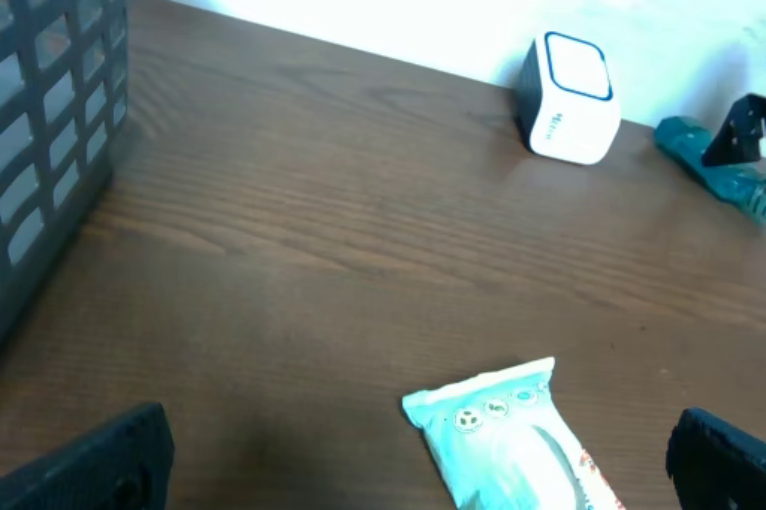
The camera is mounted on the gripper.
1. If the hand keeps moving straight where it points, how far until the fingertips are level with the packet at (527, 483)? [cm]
The packet at (527, 483) is 7.3 cm ahead.
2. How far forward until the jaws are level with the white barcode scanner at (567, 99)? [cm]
40.9 cm more.
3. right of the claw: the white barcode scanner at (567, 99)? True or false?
True
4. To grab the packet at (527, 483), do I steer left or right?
I'd say right.
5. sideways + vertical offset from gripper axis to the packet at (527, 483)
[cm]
It's 4.1 cm to the right and 10.1 cm down in the gripper's frame.
